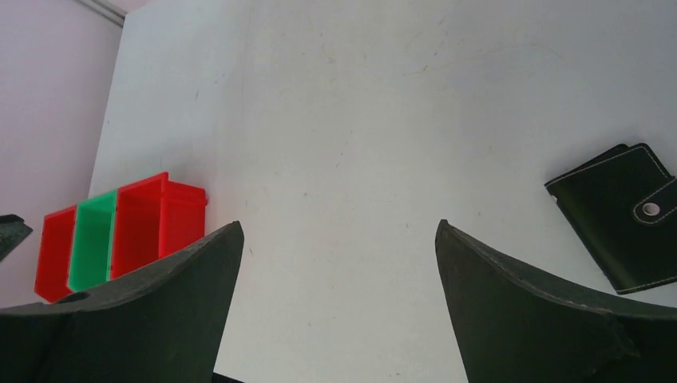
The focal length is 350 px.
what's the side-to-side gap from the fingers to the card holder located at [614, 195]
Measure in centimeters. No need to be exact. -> 22 centimeters right
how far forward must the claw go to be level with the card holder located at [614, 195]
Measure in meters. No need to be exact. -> 0.09 meters
